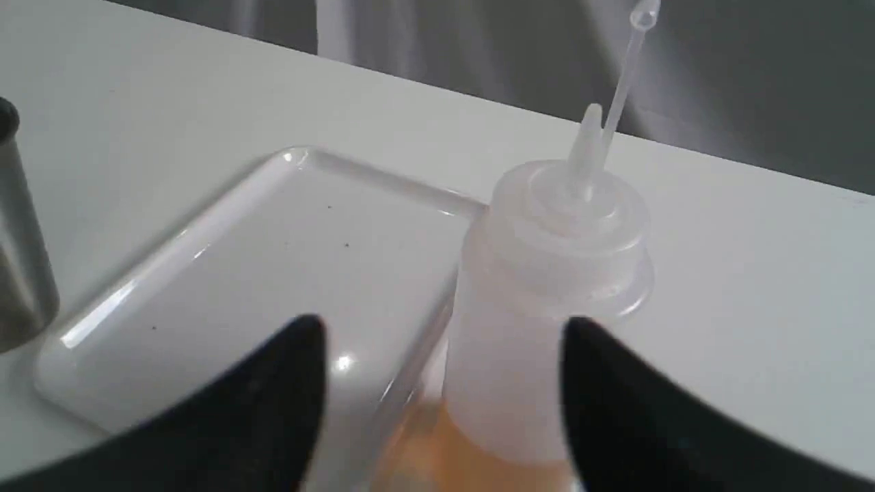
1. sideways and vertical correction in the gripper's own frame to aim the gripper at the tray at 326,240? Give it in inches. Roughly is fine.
3 in left, then 4 in down
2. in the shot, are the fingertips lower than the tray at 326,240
yes
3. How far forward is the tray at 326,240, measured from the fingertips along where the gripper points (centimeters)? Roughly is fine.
30 cm
